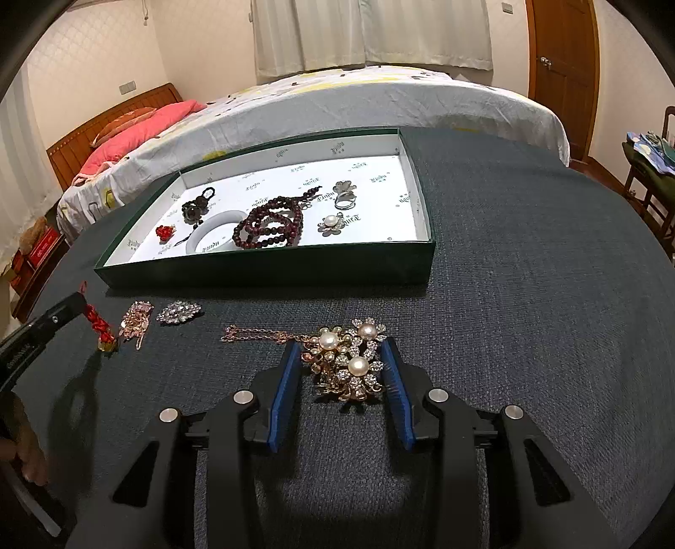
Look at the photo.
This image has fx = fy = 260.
Operator: What's the camera depth reading for the surface at (300, 214), in centimetres? Answer in a sentence.
Robot: From the viewpoint of this photo, the surface at (300, 214) is 20.0 cm away.
Operator: Which would the camera see as farther away: the surface at (526, 318) or the surface at (500, 177)? Answer in a sentence.
Robot: For the surface at (526, 318) versus the surface at (500, 177), the deeper object is the surface at (500, 177).
Operator: Taking depth into account, what's the distance between the surface at (300, 214) and the surface at (324, 145), in centimetres? Answer in a sentence.
Robot: The distance from the surface at (300, 214) to the surface at (324, 145) is 14.1 cm.
